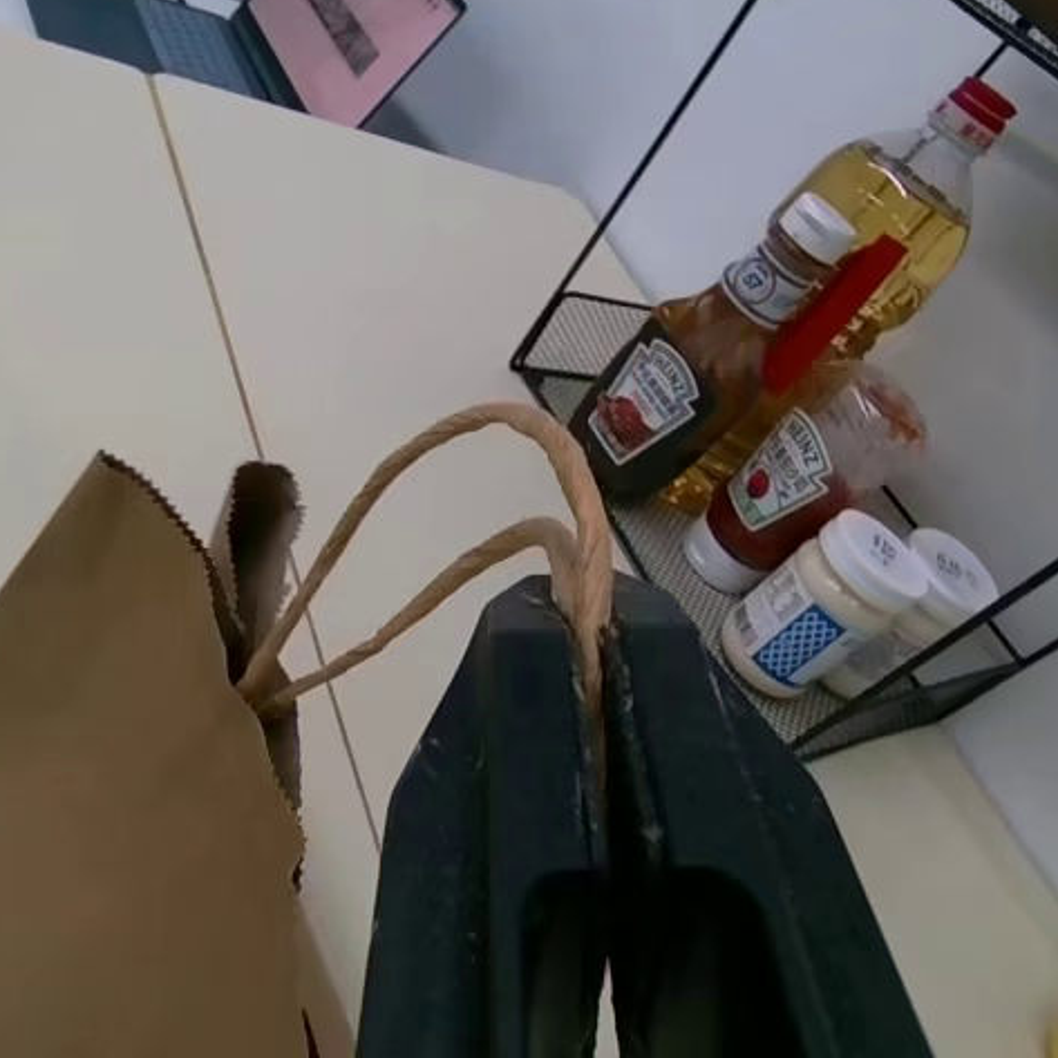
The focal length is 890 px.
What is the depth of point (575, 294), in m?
0.571
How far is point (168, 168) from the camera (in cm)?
55.6
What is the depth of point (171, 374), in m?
0.437
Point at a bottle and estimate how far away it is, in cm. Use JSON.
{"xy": [681, 381], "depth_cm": 50.6}
